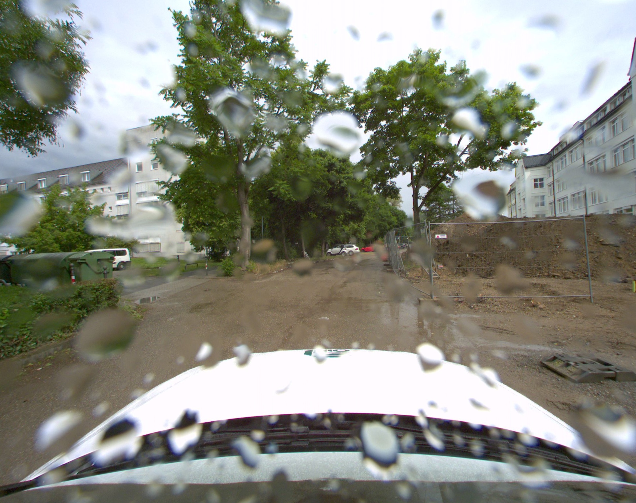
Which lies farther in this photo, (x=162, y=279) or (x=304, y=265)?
(x=304, y=265)

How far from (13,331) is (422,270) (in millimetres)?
12338

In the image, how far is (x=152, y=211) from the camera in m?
41.4

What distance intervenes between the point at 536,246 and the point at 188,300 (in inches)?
509

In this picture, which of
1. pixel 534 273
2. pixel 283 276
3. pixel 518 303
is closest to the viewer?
pixel 518 303

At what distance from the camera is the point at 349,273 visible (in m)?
13.7

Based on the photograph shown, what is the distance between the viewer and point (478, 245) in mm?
13941

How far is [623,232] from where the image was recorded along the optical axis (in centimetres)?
977

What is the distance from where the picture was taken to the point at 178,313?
21.4 feet

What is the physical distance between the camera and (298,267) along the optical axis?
18.5 meters

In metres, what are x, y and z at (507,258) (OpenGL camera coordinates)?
(7.92, -0.28, -11.44)

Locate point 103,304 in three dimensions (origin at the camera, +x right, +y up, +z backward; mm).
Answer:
(-4052, -977, -5354)

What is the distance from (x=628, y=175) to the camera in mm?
34089

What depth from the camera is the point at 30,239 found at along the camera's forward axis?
26937 mm

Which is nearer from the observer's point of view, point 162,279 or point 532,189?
point 162,279

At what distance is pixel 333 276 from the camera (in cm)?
1288

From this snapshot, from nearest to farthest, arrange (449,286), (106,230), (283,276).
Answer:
1. (449,286)
2. (283,276)
3. (106,230)

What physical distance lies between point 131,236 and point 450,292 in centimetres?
4750

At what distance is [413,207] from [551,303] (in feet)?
29.8

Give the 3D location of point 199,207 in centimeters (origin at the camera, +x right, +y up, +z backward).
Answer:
(-646, 239, -1527)

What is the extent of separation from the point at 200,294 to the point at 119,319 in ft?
11.2

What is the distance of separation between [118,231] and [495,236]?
50.6 metres

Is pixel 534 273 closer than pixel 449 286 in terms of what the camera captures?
No
